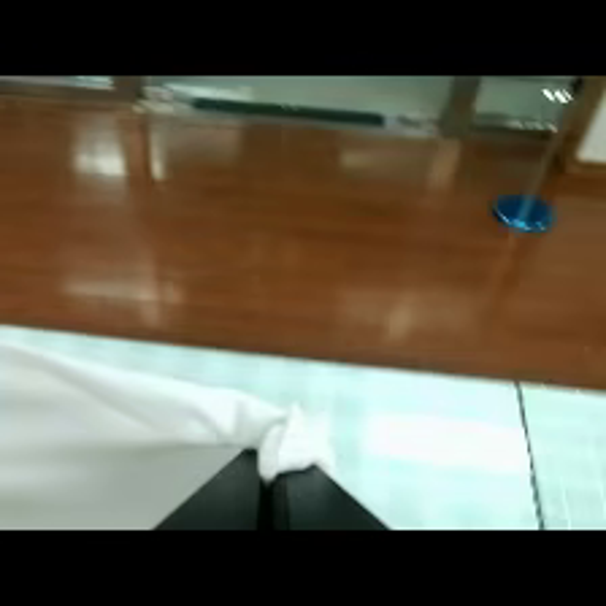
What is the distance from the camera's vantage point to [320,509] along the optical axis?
14.2 centimetres
